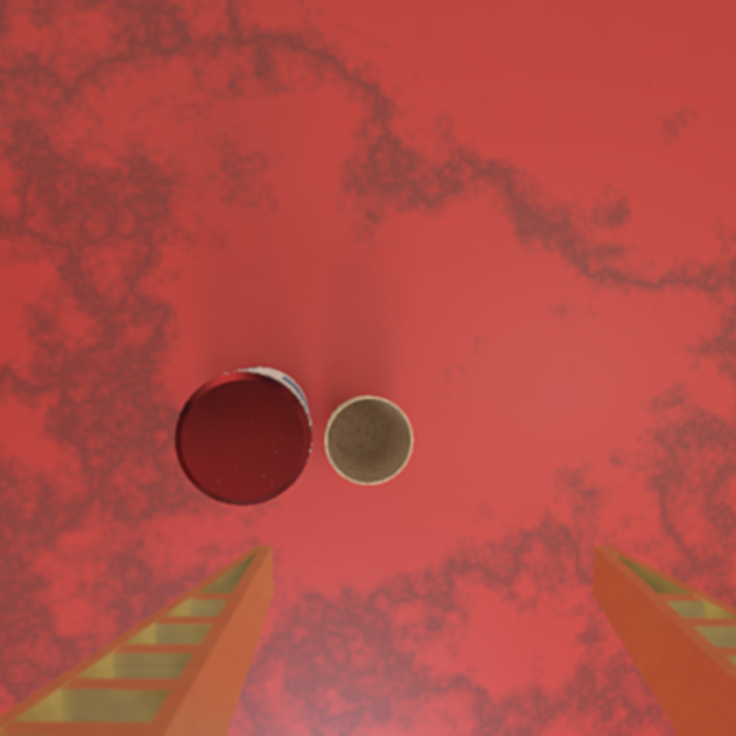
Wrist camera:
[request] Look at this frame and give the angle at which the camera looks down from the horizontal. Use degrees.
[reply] 83°
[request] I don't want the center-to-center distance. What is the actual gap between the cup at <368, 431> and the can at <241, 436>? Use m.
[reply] 0.009 metres
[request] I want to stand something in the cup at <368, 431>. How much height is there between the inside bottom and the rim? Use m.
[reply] 0.059 metres
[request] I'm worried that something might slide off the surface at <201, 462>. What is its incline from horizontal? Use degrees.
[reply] 0°
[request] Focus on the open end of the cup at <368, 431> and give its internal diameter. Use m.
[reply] 0.050 metres
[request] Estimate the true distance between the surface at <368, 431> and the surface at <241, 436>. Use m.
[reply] 0.139 metres
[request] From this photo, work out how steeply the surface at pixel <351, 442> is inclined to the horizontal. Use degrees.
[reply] 0°
